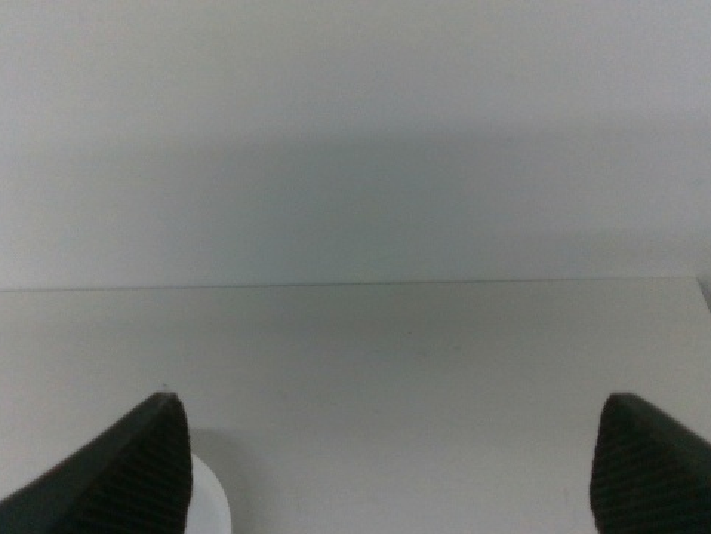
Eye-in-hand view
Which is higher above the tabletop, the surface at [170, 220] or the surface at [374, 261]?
The surface at [170, 220].
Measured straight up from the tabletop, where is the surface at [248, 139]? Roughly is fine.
180 mm.
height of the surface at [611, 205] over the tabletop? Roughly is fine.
95 mm.
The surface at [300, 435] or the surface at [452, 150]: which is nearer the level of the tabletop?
The surface at [300, 435].
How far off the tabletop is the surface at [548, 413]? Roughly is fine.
0 mm.
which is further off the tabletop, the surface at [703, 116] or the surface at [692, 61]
The surface at [692, 61].
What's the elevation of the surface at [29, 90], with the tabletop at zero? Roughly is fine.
236 mm.
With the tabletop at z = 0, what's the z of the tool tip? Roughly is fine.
370 mm.
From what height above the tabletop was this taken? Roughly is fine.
474 mm.
